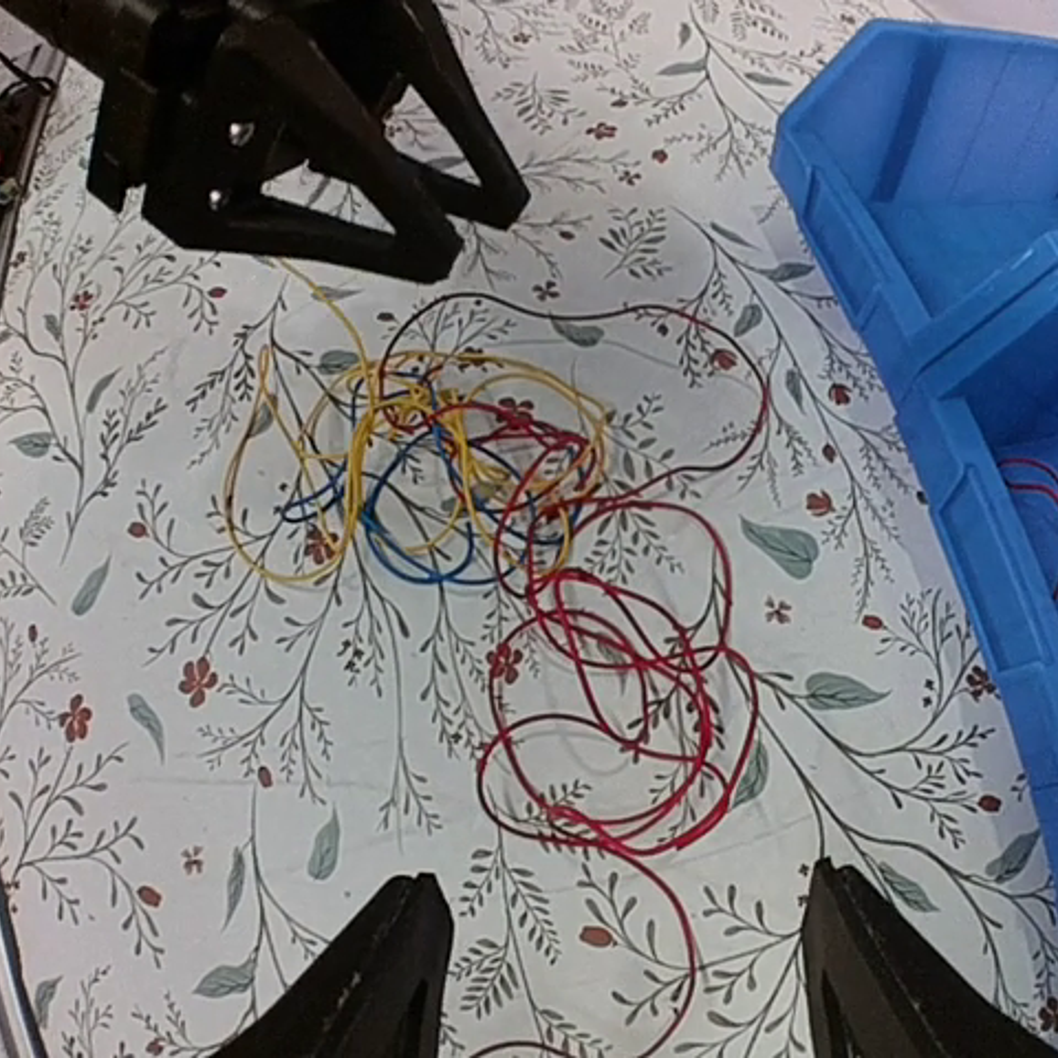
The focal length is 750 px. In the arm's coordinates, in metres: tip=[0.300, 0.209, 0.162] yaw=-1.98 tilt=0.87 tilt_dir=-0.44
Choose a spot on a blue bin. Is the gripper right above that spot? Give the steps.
Blue bin: pixel (953, 164)
Going straight down, the gripper lands at: (605, 872)
Error right in the image ≈ 0.188 m
Error up in the image ≈ 0.321 m
Image right, in the arm's axes = (cos(yaw), sin(yaw)) = (cos(-1.98), sin(-1.98)) = (-0.398, -0.917)
Image up, in the arm's axes = (-sin(yaw), cos(yaw)) = (0.917, -0.398)
Move = error right × image right + error up × image up = 0.188 × (-0.398, -0.917) + 0.321 × (0.917, -0.398) = (0.220, -0.300) m
New position = tip + move = (0.300, 0.209) + (0.220, -0.300) = (0.520, -0.091) m
Distance to move = √(0.220² + (-0.300)²) = 0.372 m
Lined up (within 0.02 m)? 0.372 ≥ 0.02, so no
